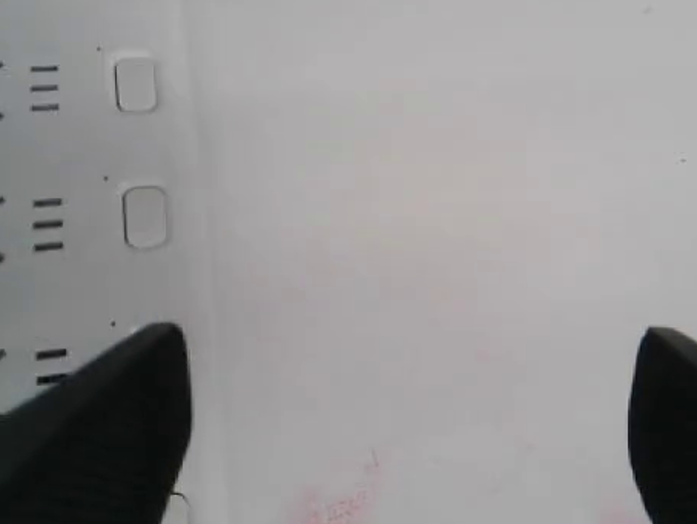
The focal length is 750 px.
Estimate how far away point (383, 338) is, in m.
0.247
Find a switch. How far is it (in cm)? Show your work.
Position in the image: (146, 203)
Edge pixels: (144, 188), (147, 248)
Size in the image = sqrt((147 - 144)^2 + (248 - 188)^2) = 60 px
Actual size ≈ 1.8 cm
Depth = focal length * actual size / size in the image = 750 * 1.8 / 60 = 22.5 cm
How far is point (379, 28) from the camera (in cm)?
28.4
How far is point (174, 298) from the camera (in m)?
0.212
